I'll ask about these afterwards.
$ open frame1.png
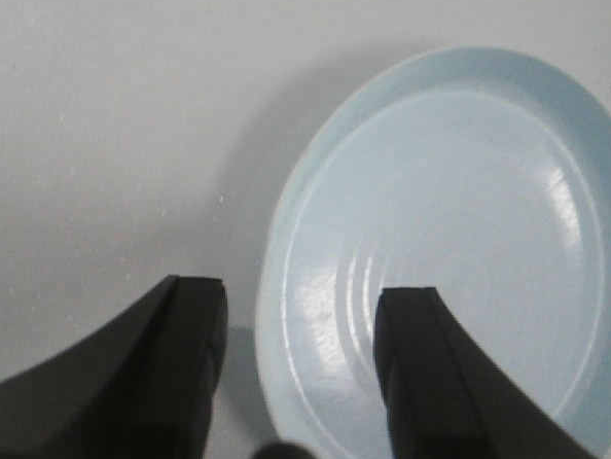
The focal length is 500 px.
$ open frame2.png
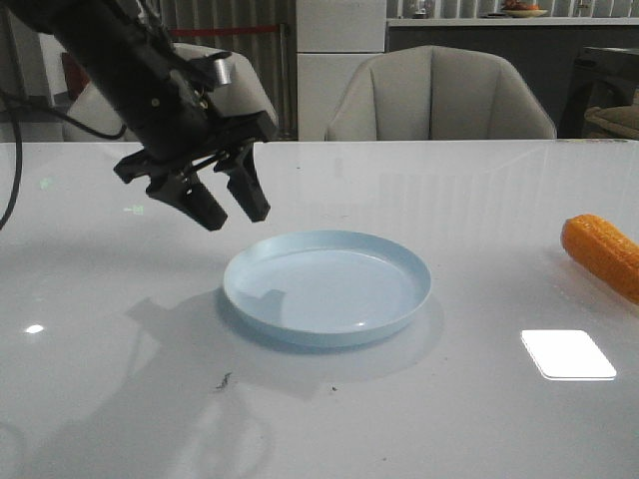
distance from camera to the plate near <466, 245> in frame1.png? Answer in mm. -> 209
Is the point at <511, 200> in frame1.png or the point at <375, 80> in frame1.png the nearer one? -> point at <375, 80> in frame1.png
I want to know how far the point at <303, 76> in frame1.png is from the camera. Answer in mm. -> 180
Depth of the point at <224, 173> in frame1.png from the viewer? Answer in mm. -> 174
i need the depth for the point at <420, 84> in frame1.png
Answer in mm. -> 195
